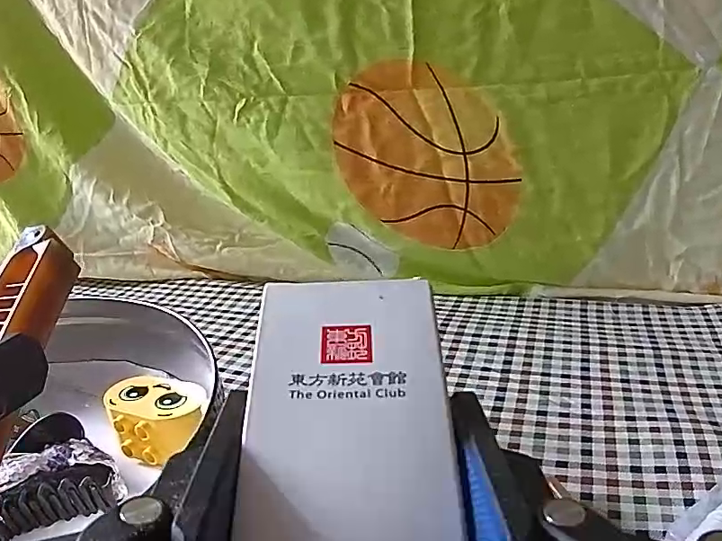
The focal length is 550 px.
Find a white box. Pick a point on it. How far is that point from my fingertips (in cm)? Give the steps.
Where the fingertips would meet: at (352, 415), depth ≈ 12.9 cm
White box: at (349, 530), depth ≈ 8.7 cm
Forward = object depth - fingertip depth = 8.7 - 12.9 = -4.2 cm
Right of the fingertips ≈ -0.1 cm
Down from the fingertips ≈ 0.9 cm
Distance = √(forward² + right² + down²) = √((-4.2)² + (-0.1)² + 0.9²) = 4.3 cm
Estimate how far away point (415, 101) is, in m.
0.432
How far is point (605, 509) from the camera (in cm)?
22.5
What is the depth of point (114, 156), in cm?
53.9
